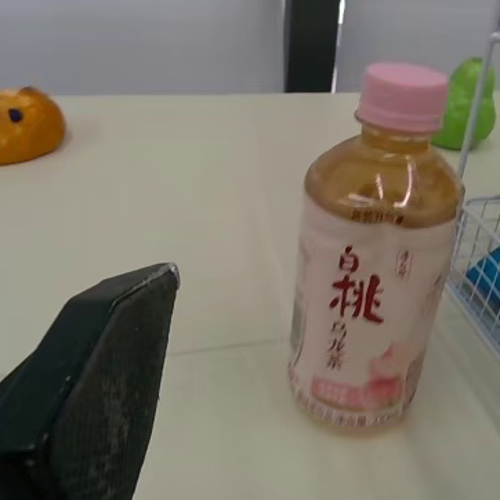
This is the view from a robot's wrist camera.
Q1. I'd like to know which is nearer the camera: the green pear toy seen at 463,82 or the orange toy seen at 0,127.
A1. The orange toy.

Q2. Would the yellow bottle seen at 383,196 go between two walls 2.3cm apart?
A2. No.

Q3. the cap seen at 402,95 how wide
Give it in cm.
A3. Approx. 2.8cm.

